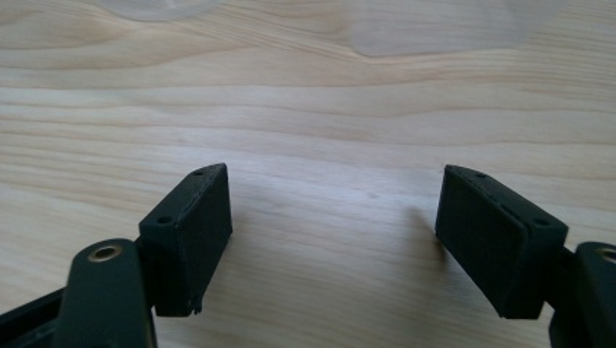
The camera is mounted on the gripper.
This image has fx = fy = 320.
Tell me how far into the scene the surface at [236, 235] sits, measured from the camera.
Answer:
0.106 metres.
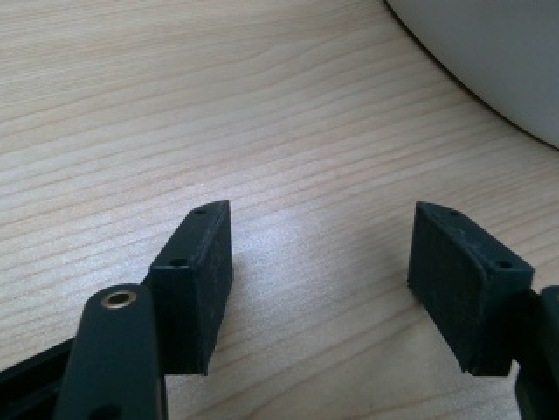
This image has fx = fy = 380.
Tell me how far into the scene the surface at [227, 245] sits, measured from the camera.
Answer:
0.091 metres.
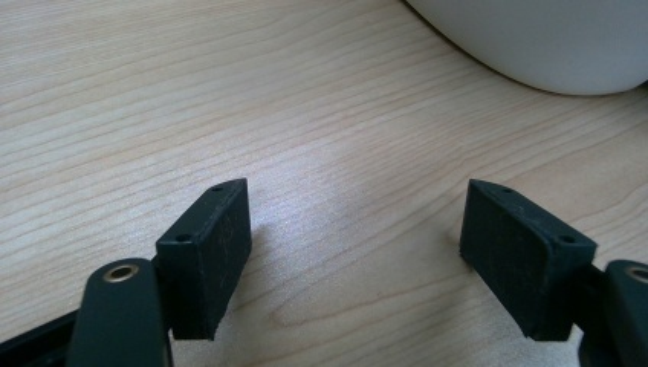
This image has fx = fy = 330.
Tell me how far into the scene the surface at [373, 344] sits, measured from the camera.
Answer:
0.091 metres.
